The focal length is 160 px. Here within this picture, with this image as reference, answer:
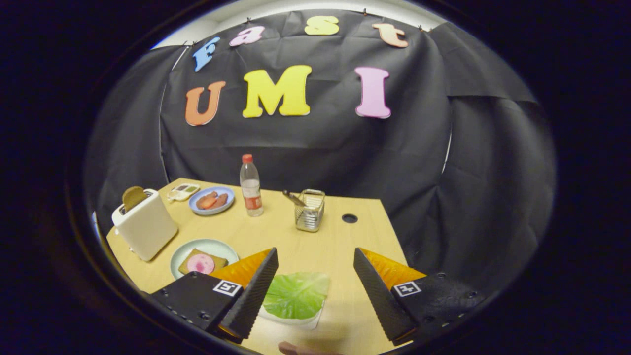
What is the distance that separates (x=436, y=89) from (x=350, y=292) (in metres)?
0.992

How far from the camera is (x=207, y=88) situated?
0.583 meters

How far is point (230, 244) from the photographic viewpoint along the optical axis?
0.359 meters

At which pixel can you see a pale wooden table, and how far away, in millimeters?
(296, 237), 430 millimeters

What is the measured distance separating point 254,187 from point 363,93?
634 millimetres

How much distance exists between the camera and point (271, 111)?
2.210 ft

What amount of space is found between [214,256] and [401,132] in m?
0.895

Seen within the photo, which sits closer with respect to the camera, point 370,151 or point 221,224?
point 221,224

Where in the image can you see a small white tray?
(309, 324)

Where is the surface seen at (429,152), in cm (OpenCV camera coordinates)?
(55.1, -16.7, 65.2)

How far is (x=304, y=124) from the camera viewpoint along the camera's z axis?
693 millimetres

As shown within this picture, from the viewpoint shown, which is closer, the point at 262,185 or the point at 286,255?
the point at 286,255

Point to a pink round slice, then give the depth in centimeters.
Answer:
[201,264], 24.0 centimeters

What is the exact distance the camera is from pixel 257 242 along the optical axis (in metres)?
0.390

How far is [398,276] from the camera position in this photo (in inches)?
3.23

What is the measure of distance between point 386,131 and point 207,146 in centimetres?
96.4

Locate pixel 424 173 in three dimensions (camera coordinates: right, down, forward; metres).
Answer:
(0.539, -0.045, 0.695)

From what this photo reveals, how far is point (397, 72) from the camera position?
1.683 ft

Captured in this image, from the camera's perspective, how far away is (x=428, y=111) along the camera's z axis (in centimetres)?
57.0

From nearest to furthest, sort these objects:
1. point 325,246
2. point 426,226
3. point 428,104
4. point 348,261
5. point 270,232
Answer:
point 348,261
point 325,246
point 270,232
point 428,104
point 426,226
